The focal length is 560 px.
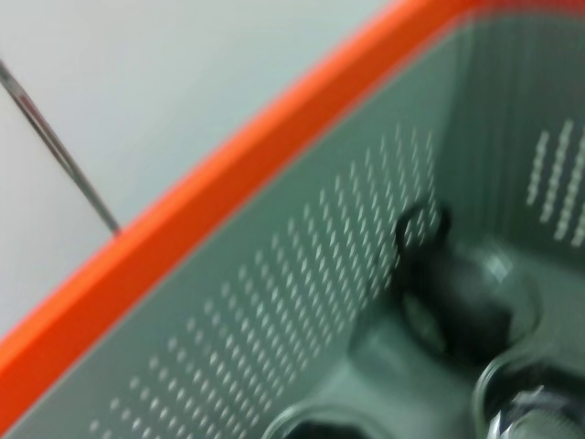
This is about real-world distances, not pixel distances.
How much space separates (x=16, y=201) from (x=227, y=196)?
0.346 ft

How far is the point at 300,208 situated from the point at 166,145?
84mm

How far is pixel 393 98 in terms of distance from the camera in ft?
0.831

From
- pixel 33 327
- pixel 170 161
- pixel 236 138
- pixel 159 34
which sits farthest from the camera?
pixel 170 161

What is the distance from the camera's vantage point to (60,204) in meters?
0.263

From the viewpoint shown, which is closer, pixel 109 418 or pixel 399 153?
pixel 109 418

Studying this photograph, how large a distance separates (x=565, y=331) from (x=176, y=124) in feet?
0.834

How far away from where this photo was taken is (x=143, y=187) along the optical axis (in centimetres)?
28.8

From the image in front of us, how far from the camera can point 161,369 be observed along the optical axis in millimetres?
230

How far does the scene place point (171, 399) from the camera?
9.64 inches

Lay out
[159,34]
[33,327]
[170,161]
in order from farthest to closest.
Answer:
[170,161], [159,34], [33,327]

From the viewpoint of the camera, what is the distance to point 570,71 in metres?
0.262

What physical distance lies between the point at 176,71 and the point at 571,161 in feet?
0.682

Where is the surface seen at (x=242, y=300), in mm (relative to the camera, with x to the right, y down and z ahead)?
(-20, 35, 249)

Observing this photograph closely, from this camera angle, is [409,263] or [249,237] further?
[409,263]

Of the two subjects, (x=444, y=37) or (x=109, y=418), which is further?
(x=444, y=37)

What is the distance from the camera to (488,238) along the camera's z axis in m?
0.366

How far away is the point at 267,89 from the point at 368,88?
0.297 feet

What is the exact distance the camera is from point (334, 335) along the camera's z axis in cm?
32.7

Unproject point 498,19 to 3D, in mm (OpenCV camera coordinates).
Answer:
(97, -93, 257)

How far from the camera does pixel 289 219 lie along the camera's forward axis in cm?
24.5

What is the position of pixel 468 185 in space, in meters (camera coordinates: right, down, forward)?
(0.107, -0.022, 0.328)

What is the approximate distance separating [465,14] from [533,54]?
0.131 feet
